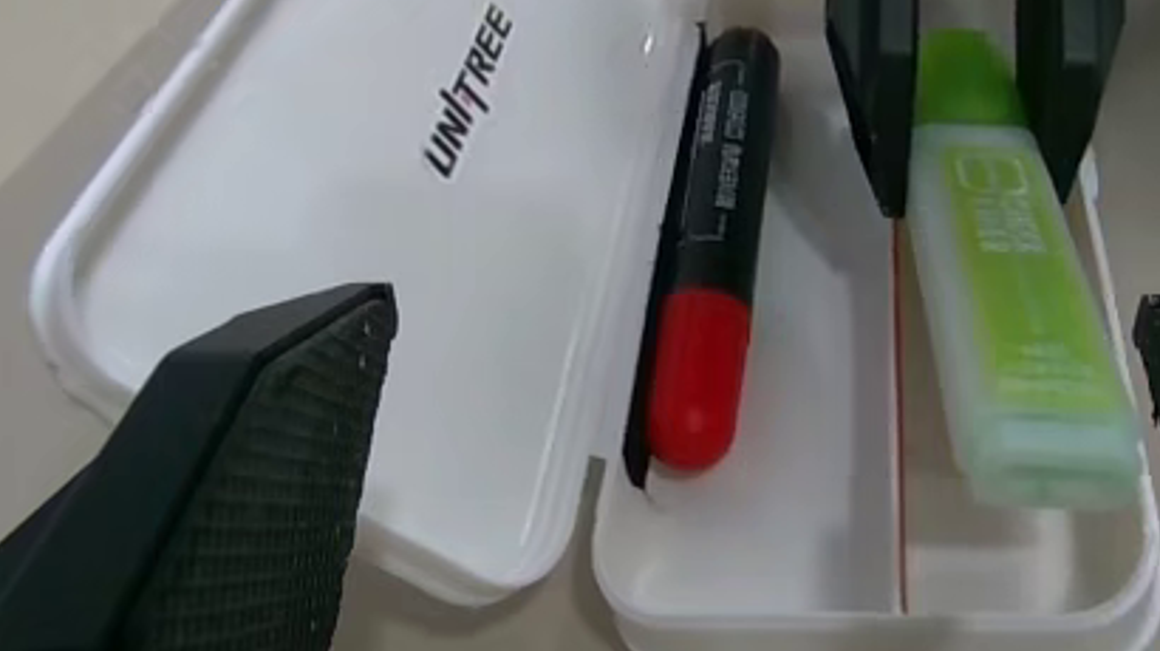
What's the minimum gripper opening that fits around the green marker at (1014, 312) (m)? Measured across, the green marker at (1014, 312) comes to 0.026 metres.
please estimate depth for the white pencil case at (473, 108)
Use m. The z-distance from the camera to the white pencil case at (473, 108) is 0.214 metres.
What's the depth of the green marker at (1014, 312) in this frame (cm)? The camera is separated from the green marker at (1014, 312) by 17.3 centimetres.
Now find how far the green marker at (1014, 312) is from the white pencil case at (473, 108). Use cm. Measured in 3D, the distance from the white pencil case at (473, 108) to the green marker at (1014, 312) is 10.7 centimetres.
